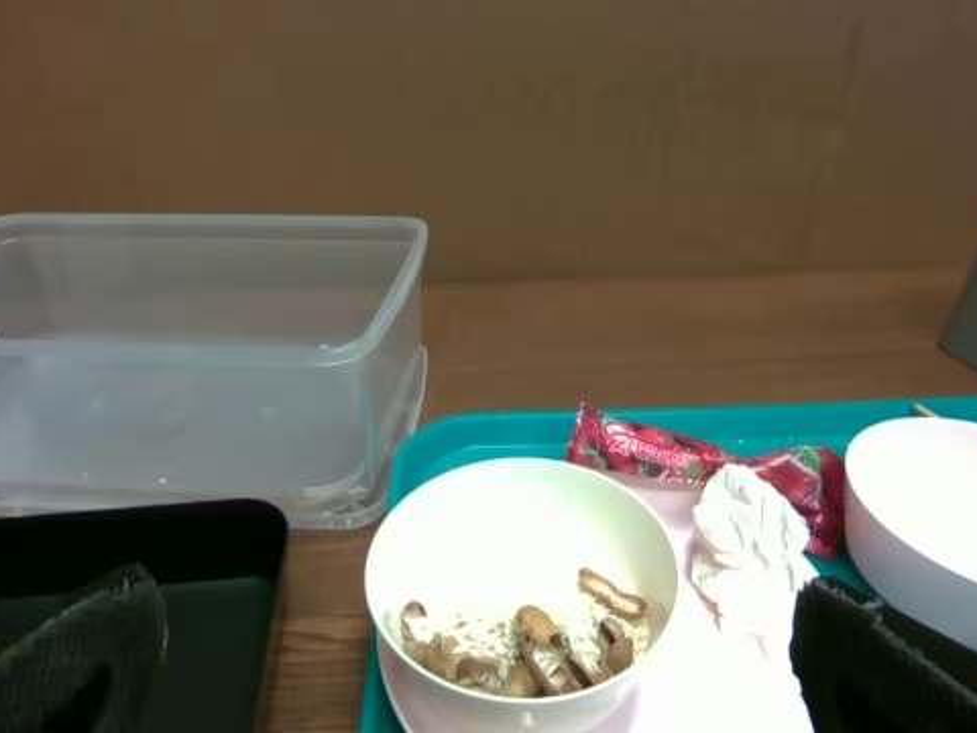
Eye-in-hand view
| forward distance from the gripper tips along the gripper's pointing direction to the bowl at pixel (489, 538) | 17 cm |
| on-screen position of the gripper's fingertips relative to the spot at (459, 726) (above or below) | Above |
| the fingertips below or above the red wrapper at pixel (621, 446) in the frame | Below |
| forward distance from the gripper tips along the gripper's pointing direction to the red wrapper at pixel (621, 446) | 20 cm |
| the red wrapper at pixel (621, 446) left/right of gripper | Right |
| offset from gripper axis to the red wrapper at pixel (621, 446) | 7 cm right, 10 cm down |
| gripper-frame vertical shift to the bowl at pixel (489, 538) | 13 cm down |
